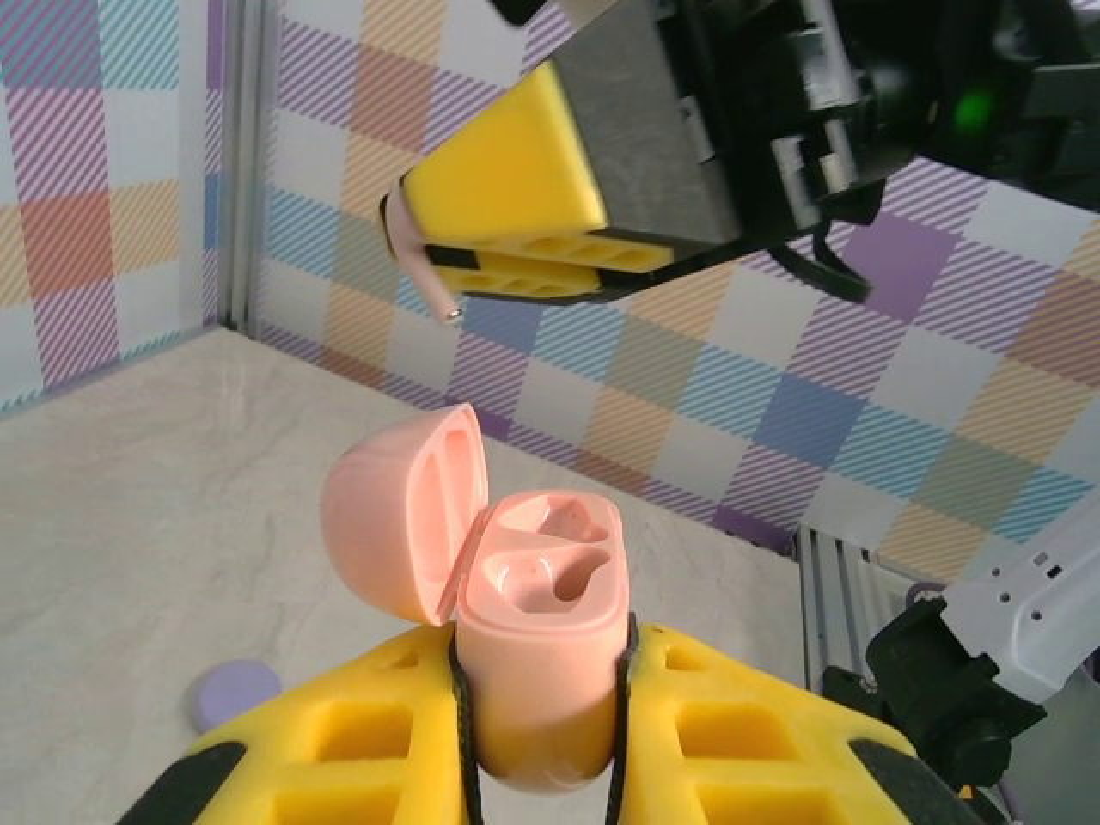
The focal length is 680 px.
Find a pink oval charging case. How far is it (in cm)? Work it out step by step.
Pixel: (528, 571)
Endpoints: (392, 427), (614, 724)
Apparent span = sqrt((614 - 392)**2 + (724 - 427)**2) = 371 px
True span ~ 4.6 cm
Depth = focal length * true span / apparent span = 680 * 4.6 / 371 = 8.4 cm
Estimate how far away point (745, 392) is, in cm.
72.3
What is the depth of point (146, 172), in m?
0.667
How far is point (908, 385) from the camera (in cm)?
67.0
